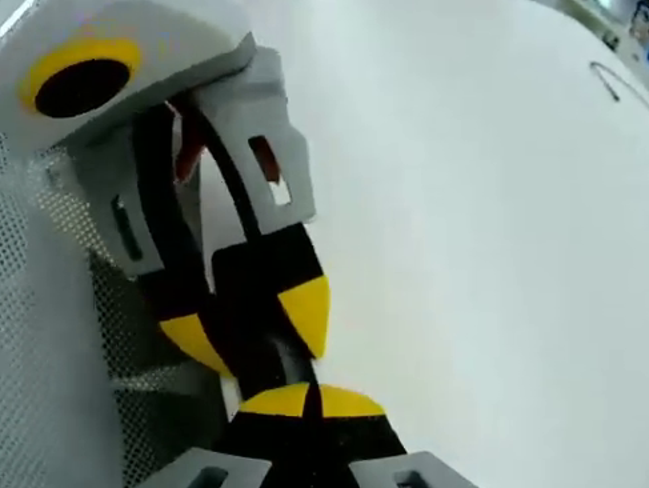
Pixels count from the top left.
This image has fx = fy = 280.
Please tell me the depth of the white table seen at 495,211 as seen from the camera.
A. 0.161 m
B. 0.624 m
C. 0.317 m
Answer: A
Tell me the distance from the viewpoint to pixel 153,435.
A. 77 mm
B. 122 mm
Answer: B
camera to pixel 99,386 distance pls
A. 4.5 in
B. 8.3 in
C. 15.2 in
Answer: A
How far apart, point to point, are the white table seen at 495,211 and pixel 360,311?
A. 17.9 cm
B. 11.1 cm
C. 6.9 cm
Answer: B
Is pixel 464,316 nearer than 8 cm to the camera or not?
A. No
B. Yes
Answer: A
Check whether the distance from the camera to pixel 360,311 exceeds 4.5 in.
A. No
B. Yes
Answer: B
